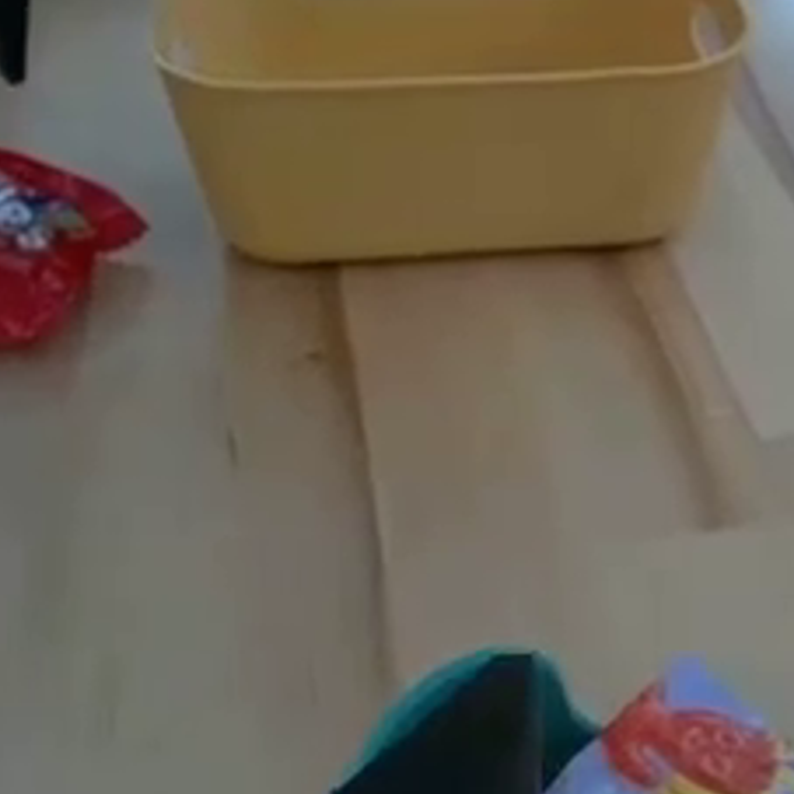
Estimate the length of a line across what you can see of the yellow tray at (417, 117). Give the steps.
True size ≈ 13.5 cm
Opposite edges: (170, 93), (729, 79)
Apparent size = √((729 - 170)² + (93 - 79)²) = 559 px
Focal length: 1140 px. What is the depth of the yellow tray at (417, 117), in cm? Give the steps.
Distance from the camera = focal length × true size / apparent size = 1140 × 13.5 / 559 = 27.5 cm
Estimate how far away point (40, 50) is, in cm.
39.7
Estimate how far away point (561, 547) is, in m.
0.25
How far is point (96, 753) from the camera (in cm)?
21.3
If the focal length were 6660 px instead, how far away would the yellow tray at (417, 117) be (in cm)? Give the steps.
Distance from the camera = focal length × true size / apparent size = 6660 × 13.5 / 559 = 160.8 cm
